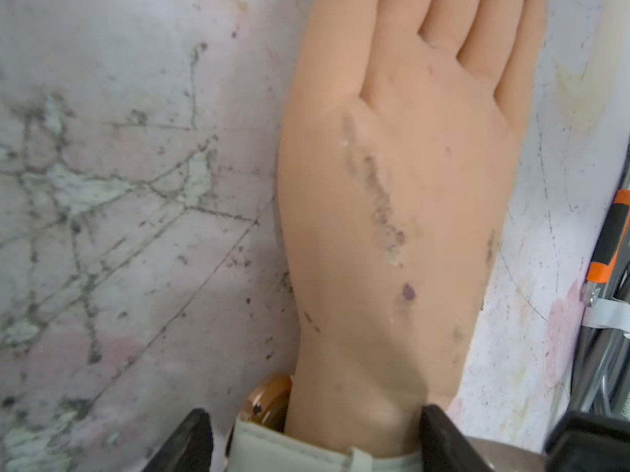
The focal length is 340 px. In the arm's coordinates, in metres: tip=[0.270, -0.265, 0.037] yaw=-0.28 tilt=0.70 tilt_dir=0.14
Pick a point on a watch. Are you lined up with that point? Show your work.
Watch: at (324, 470)
Where the gripper would land if lowered vertically: (315, 428)
Gap right in the image ≈ -0.008 m, ignoring height (the point only appears right of the landing spot because of the viewpoint)
Gap up in the image ≈ 0.001 m
Image right, in the arm's axes = (cos(yaw), sin(yaw)) = (cos(-0.28), sin(-0.28)) = (0.961, -0.276)
Image up, in the arm's axes = (-sin(yaw), cos(yaw)) = (0.276, 0.961)
Move = gap right × image right + gap up × image up = -0.008 × (0.961, -0.276) + 0.001 × (0.276, 0.961) = (-0.007, 0.003) m
Goal = tip + move = (0.270, -0.265) + (-0.007, 0.003) = (0.263, -0.262) m
Distance to move = √((-0.007)² + 0.003²) = 0.008 m
Lined up (within 0.02 m)? 0.008 < 0.02, so yes
